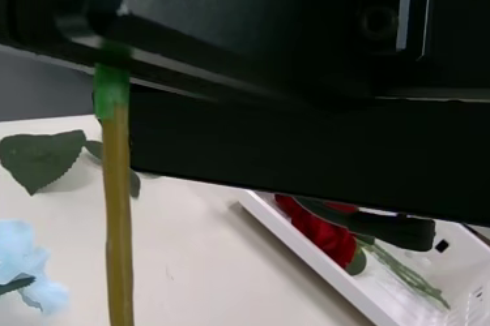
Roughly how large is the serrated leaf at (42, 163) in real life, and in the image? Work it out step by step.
Physical size ≈ 7.0 cm
Opposite edges: (3, 166), (74, 161)
Size in the image = √((74 − 3)² + (166 − 161)²) = 71 px
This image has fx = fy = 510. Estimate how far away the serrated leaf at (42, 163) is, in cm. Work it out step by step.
Depth = focal length × physical size ÷ size in the image = 510 × 7.0 ÷ 71 = 50.3 cm
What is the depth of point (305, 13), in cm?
6.8
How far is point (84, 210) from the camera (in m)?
0.52
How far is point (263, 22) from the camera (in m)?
0.06
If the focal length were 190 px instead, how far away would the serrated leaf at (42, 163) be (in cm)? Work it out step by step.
Depth = focal length × physical size ÷ size in the image = 190 × 7.0 ÷ 71 = 18.7 cm
